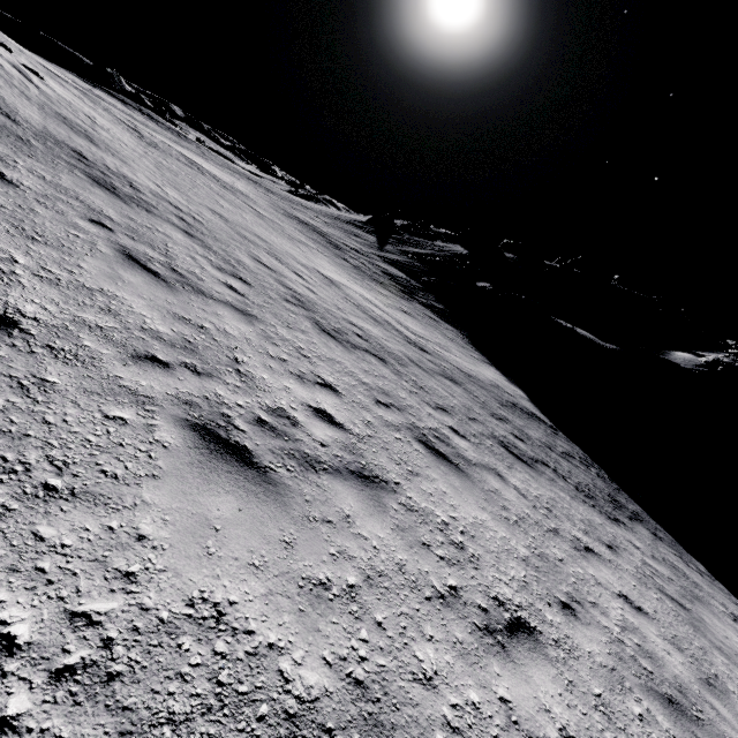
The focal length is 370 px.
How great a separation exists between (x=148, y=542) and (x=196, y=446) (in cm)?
105

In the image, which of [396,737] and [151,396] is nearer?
[396,737]

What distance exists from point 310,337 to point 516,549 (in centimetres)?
552

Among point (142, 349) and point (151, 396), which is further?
point (142, 349)

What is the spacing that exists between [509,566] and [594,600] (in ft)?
5.88

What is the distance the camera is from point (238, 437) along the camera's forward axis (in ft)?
12.5

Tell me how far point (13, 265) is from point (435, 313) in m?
22.5

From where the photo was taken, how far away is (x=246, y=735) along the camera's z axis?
6.15 feet

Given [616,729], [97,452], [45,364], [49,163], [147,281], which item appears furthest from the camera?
[49,163]

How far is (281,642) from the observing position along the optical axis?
2.35m

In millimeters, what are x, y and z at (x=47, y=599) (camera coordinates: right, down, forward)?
(-1622, 1162, 1864)

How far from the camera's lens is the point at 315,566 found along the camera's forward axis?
3002 millimetres

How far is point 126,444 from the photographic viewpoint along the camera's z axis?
2922 mm

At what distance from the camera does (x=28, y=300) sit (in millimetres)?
3666

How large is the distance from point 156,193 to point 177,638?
12040 mm

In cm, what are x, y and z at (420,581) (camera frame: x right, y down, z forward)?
(50, 206, 358)

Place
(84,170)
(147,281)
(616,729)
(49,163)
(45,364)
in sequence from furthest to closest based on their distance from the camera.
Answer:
(84,170), (49,163), (147,281), (616,729), (45,364)

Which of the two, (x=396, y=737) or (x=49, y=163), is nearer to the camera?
(x=396, y=737)

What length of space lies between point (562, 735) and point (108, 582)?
366 cm

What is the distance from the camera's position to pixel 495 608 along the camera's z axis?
391 centimetres

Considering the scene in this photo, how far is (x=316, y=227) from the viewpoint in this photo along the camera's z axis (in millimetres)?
31906

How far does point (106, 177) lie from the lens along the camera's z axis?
913 centimetres

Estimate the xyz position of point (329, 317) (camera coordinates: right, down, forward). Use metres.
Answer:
(-1.15, -1.49, 10.68)
